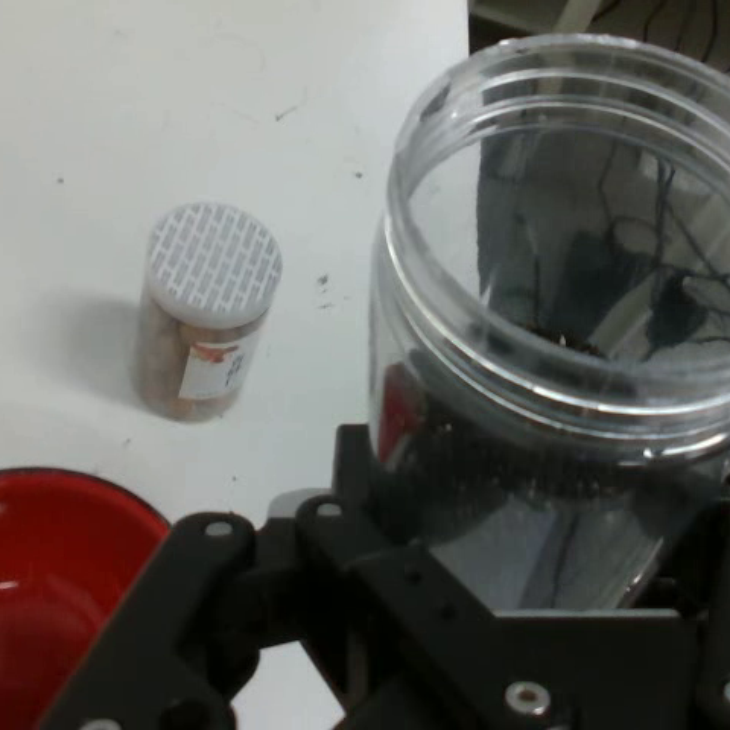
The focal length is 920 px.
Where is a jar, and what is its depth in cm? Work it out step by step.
Location: (212, 257)
Endpoints: (142, 305), (263, 319)
Size in pixels = √((263 − 142)² + (319 − 305)²) = 122 px
Physical size ≈ 5.8 cm
Depth = focal length × physical size ÷ size in pixels = 920 × 5.8 ÷ 122 = 43.7 cm
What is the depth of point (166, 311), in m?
0.43
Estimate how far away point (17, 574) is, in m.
0.45
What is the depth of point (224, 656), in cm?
13.5
